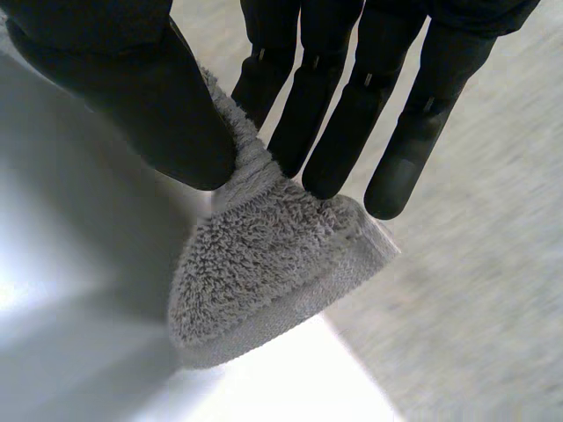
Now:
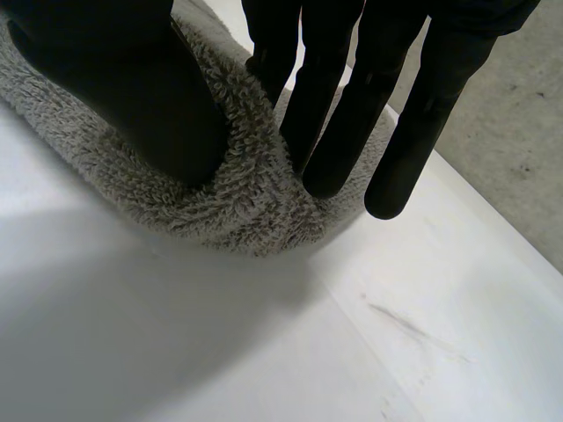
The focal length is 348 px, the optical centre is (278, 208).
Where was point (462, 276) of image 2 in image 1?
[115, 358]
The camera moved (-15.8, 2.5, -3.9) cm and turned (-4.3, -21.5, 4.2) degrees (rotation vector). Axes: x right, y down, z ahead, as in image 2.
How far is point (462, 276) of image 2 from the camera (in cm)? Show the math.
Same point in image 1: (115, 358)
Lens distortion: small
Corrected for the turn = (115, 358) rotated by (4.3, 21.5, -4.2) degrees = (267, 322)
Disparity in x = 267 - 462 = -195 px
Pixels from centre = 267 - 278 = -11 px
Depth = (focal length × move right - pixels from centre × move ahead) / disparity = (348 × (-15.8) - (-11) × (-3.9)) / (-195) = (-5498.4 - 42.9) / (-195) = -5541.3 / (-195) = 28.4 cm
